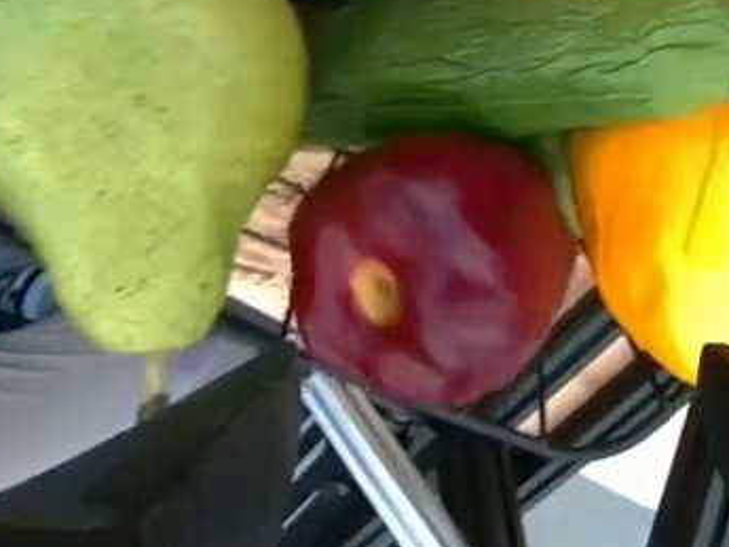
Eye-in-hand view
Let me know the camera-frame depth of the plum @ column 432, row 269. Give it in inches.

The plum @ column 432, row 269 sits about 5.9 inches away.

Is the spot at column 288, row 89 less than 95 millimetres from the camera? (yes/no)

No

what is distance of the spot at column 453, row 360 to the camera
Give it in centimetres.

Roughly 15.5 centimetres.

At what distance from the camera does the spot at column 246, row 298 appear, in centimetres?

I'd estimate 32.8 centimetres.

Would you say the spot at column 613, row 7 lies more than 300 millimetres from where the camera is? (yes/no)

No

